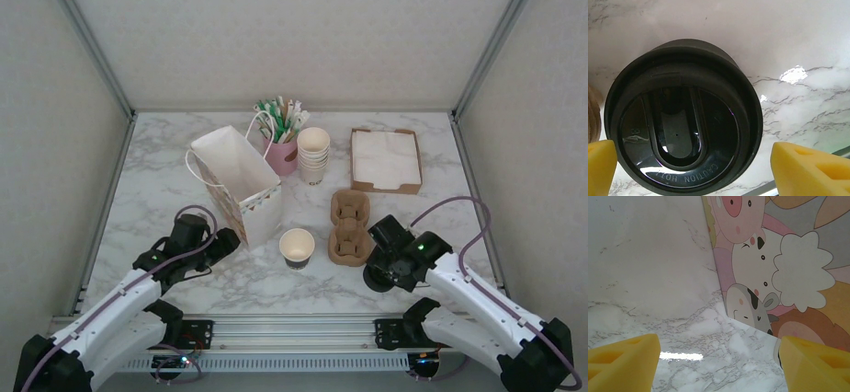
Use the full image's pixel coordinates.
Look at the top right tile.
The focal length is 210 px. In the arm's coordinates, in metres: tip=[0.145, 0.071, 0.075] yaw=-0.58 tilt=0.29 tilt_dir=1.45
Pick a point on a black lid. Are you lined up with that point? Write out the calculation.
Black lid: pixel (682, 117)
Spot straight below the gripper: (696, 138)
Error right in the picture: about -0.006 m
Error up in the picture: about 0.011 m
Picture right, in the arm's axes = (cos(yaw), sin(yaw)) = (cos(-0.58), sin(-0.58)) = (0.836, -0.548)
Picture up, in the arm's axes = (-sin(yaw), cos(yaw)) = (0.548, 0.836)
Move = error right * picture right + error up * picture up = -0.006 * (0.836, -0.548) + 0.011 * (0.548, 0.836) = (0.001, 0.012) m
Target = tip + move = (0.145, 0.071) + (0.001, 0.012) = (0.146, 0.083) m
Distance to move = sqrt(0.001^2 + 0.012^2) = 0.012 m
Lined up (within 0.02 m)? 0.012 < 0.02, so yes
